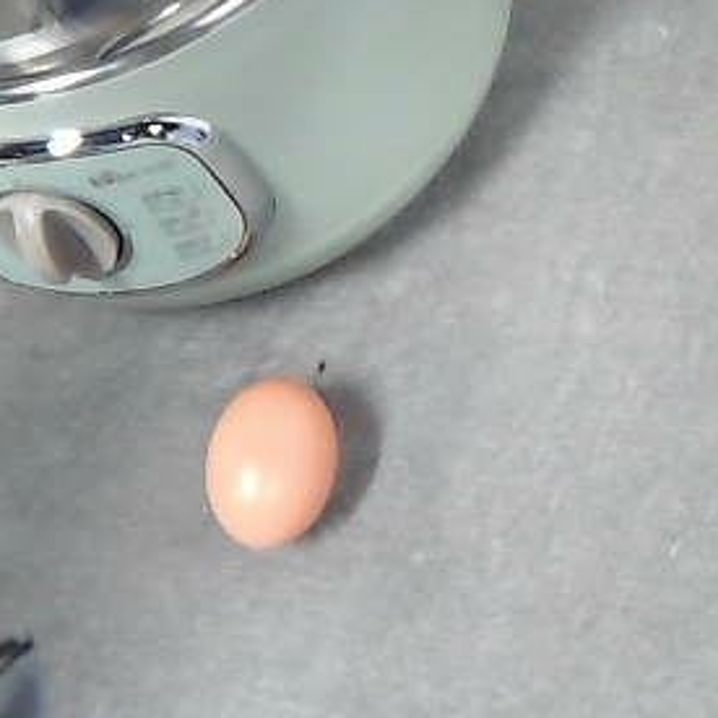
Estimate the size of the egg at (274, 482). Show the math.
Actual size ≈ 5.6 cm
Edge pixels: (274, 378), (274, 547)
Size in the image = 547 - 378 = 169 px
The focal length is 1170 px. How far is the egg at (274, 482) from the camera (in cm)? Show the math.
Distance = focal length × actual size / size in the image = 1170 × 5.6 / 169 = 38.8 cm
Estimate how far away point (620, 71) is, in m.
0.44
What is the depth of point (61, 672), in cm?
40.1
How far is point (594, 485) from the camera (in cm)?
38.4
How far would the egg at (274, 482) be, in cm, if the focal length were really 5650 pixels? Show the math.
Distance = focal length × actual size / size in the image = 5650 × 5.6 / 169 = 187.2 cm
